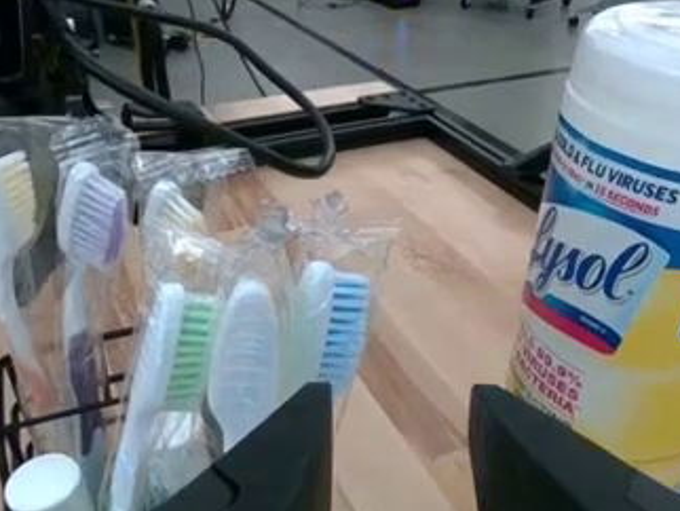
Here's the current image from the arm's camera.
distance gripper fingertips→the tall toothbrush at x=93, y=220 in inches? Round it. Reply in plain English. Around 5 inches to the tall toothbrush at x=93, y=220.
